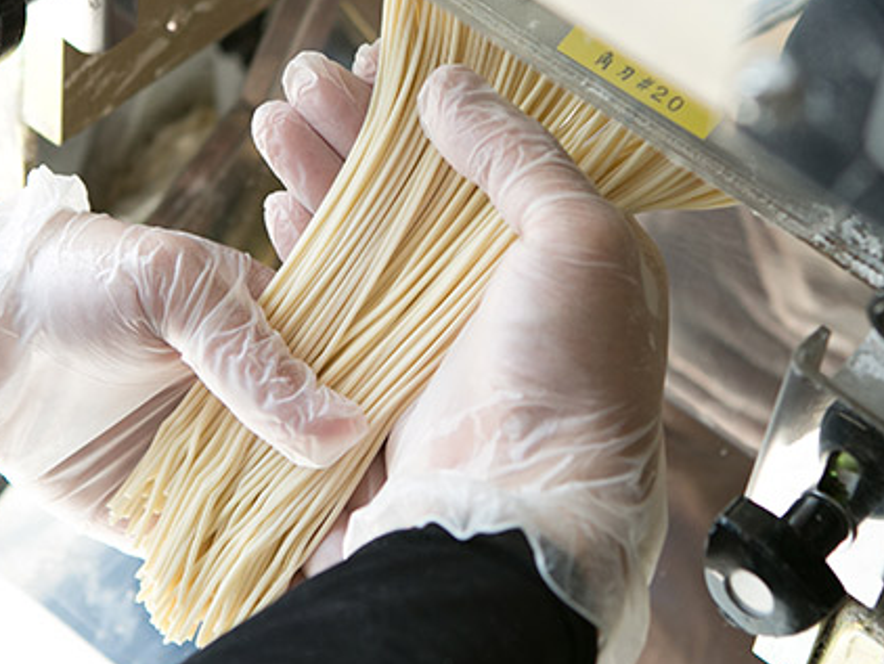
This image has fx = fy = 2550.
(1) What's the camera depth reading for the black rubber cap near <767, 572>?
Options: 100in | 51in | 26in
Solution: 26in
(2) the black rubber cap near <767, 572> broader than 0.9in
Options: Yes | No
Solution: Yes
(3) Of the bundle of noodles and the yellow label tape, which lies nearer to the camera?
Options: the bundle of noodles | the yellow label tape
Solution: the yellow label tape
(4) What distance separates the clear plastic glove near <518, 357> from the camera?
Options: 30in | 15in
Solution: 30in
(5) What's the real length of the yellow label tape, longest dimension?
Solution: 2in
